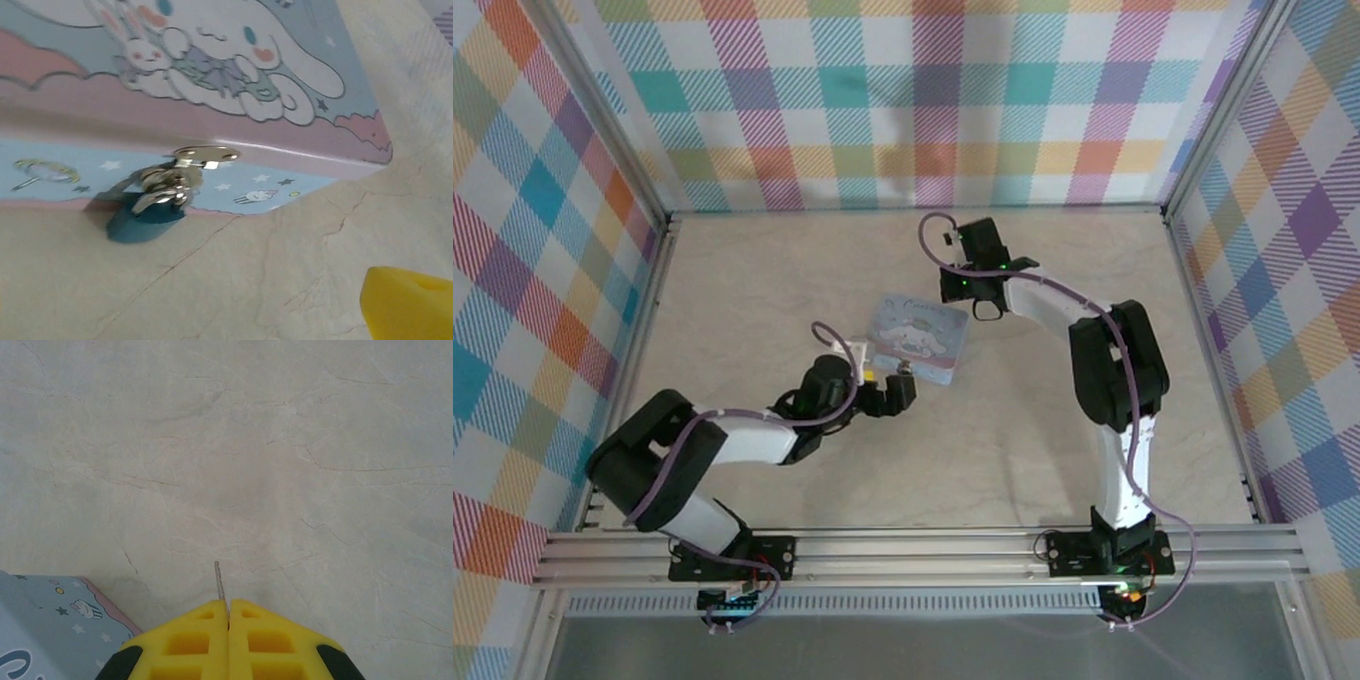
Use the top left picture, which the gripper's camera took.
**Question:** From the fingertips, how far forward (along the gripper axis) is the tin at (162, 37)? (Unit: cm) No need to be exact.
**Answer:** 4 centimetres

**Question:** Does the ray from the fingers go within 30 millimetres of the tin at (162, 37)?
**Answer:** Nope

